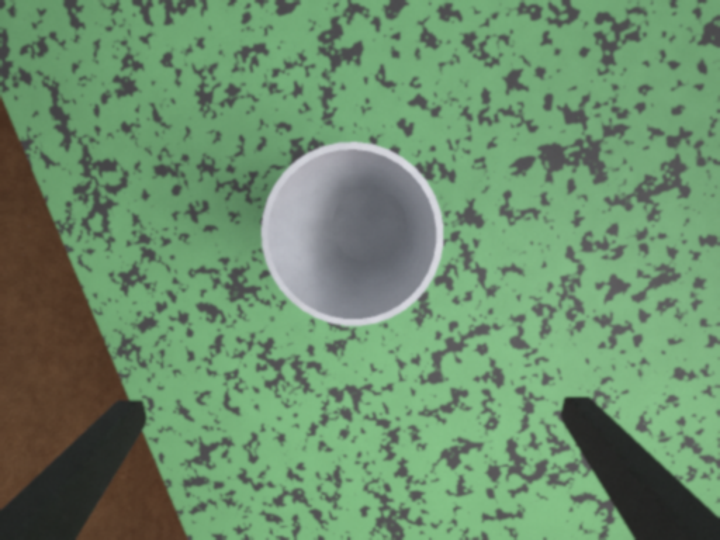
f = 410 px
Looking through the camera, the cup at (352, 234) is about 29 centimeters away.
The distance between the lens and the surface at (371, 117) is 28 centimeters.
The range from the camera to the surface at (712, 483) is 30 centimeters.
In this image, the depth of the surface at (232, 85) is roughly 29 centimeters.
